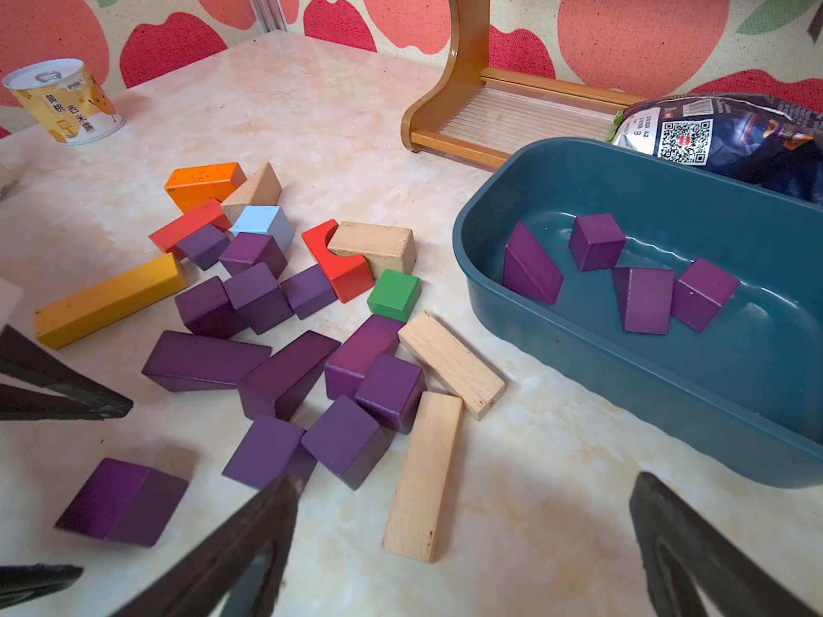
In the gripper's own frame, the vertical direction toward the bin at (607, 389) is down.
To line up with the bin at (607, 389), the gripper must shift right.
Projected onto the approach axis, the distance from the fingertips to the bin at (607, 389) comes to 9 cm.
